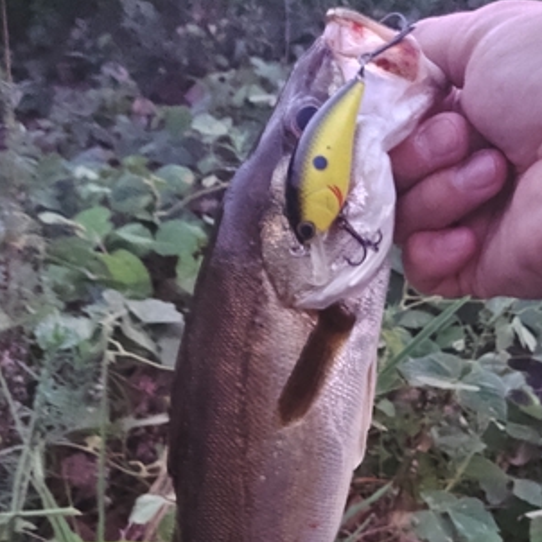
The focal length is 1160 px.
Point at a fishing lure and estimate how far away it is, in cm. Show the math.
Pixel: (329, 160)
Edges: (304, 243), (402, 20)
Apparent span = sqrt((402 - 304)^2 + (243 - 20)^2) = 244 px
Physical span: about 8.6 cm
Depth = focal length * physical span / apparent span = 1160 * 8.6 / 244 = 40.9 cm
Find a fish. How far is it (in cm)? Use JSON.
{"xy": [279, 411], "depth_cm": 44.2}
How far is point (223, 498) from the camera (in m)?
0.451
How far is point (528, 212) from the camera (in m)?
0.522
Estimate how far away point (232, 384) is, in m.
0.437
